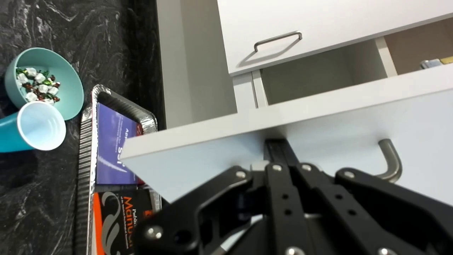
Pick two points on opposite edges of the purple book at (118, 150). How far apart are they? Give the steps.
Physical span: about 22.4 cm
Edge pixels: (118, 184), (120, 113)
Span in the image = sqrt((120 - 118)^2 + (184 - 113)^2) = 71 px
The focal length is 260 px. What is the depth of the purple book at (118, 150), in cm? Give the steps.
Depth = focal length * physical span / span in the image = 260 * 22.4 / 71 = 82.0 cm
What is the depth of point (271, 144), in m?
0.16
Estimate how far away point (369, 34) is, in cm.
54.3
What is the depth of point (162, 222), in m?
0.09
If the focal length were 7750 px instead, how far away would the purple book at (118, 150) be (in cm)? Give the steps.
Depth = focal length * physical span / span in the image = 7750 * 22.4 / 71 = 2445.1 cm
